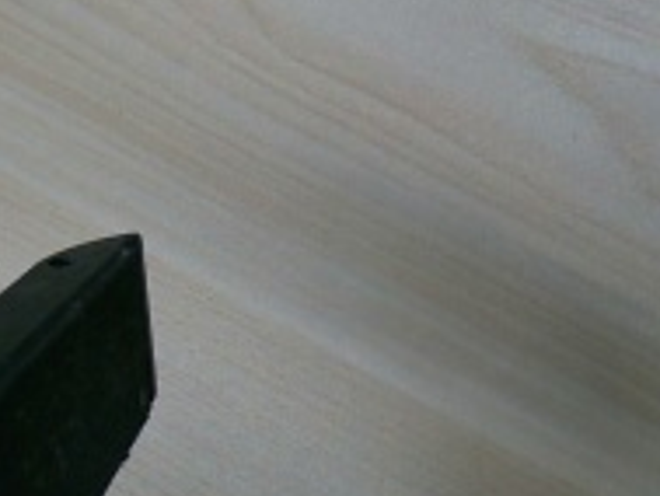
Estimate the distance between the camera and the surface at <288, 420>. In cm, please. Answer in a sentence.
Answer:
The surface at <288, 420> lies at roughly 14.8 cm from the camera.
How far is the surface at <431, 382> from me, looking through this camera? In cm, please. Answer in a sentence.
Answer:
The camera sees the surface at <431, 382> at a depth of 14.1 cm.
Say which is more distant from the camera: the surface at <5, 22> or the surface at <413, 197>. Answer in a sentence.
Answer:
Of the two, the surface at <5, 22> and the surface at <413, 197>, the farther is the surface at <5, 22>.
